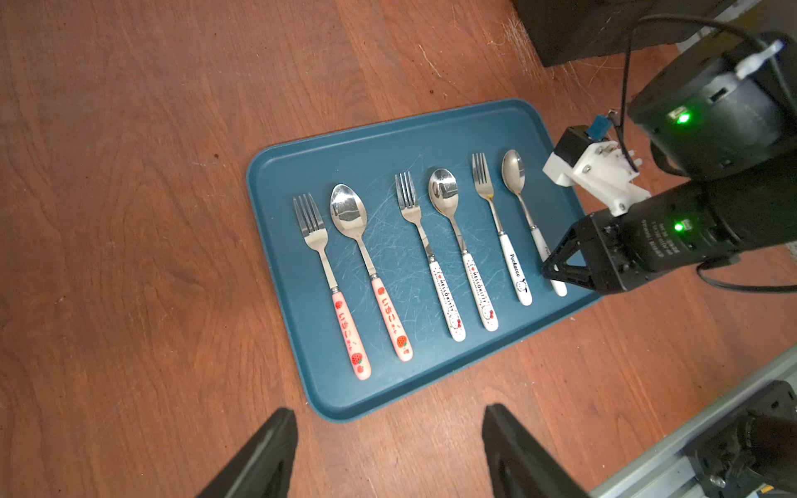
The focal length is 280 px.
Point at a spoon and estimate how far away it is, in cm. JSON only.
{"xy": [347, 208], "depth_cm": 28.9}
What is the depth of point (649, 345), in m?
0.357
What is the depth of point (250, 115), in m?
0.312
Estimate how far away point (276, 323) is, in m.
0.270
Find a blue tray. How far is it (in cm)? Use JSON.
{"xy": [358, 158], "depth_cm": 32.3}
